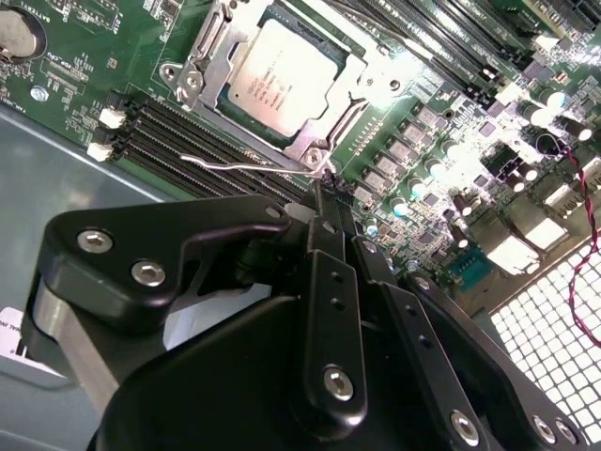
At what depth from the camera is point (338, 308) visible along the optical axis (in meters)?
0.085

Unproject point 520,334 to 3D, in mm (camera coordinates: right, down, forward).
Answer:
(112, 56, 187)

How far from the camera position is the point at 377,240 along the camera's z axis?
228 mm

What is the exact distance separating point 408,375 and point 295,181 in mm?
146

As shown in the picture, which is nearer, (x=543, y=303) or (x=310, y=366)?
(x=310, y=366)

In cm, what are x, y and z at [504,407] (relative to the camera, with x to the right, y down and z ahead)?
(4.7, 4.2, 8.3)

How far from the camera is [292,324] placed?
82 mm

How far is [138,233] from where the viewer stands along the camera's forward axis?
0.079 metres

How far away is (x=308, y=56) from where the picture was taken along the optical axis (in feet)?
0.547

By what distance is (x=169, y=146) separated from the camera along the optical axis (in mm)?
198

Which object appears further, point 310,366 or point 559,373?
point 559,373

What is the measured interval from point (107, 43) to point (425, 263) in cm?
21.3

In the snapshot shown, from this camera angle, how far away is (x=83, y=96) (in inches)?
7.40

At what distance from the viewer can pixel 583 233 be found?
0.599 ft

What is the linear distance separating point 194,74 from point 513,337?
206 millimetres

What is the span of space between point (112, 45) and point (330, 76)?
104 millimetres

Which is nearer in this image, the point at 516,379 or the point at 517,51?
the point at 516,379

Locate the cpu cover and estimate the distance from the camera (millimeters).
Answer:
[208,66], 171 millimeters
